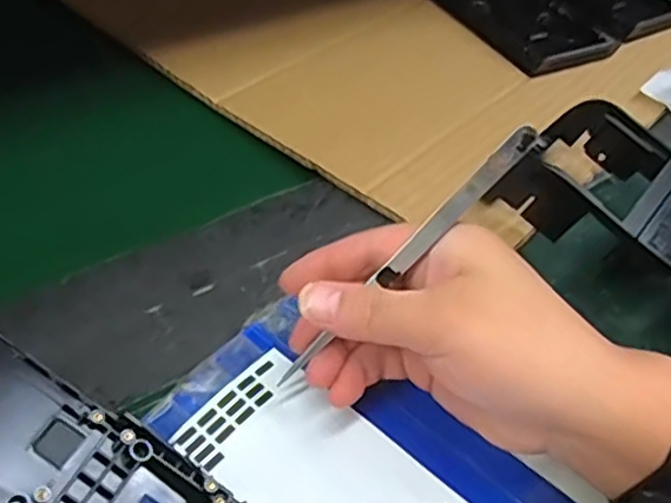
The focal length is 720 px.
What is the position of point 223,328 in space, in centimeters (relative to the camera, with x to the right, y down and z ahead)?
(-5.1, 3.5, 32.7)

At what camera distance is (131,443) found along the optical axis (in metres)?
0.192

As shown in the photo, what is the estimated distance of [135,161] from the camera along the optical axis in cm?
43.4

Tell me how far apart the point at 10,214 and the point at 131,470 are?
26.6cm

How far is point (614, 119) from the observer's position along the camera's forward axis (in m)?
0.392

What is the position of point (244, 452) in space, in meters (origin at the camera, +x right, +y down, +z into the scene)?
(-0.035, 0.079, 0.279)

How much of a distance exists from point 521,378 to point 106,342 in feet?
0.599

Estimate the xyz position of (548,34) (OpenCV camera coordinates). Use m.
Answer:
(0.155, -0.158, 0.525)

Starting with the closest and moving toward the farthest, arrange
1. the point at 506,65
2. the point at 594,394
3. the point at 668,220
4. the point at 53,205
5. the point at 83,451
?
1. the point at 83,451
2. the point at 594,394
3. the point at 668,220
4. the point at 53,205
5. the point at 506,65

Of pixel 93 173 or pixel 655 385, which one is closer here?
pixel 655 385

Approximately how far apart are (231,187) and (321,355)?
0.175 meters

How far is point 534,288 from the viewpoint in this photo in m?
0.253

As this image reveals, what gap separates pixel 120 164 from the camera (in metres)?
0.435

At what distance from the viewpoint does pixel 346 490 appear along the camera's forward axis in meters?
0.276

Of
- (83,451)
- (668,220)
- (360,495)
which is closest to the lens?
(83,451)

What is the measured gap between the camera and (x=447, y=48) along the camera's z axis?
0.525m

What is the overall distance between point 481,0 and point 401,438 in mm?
383

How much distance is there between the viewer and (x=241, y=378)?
11.87 inches

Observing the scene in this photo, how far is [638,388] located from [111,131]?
13.38 inches

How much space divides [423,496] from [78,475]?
14.2 centimetres

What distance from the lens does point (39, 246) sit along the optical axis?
398 millimetres

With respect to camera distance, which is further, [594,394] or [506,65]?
[506,65]

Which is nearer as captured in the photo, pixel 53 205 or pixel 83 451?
pixel 83 451
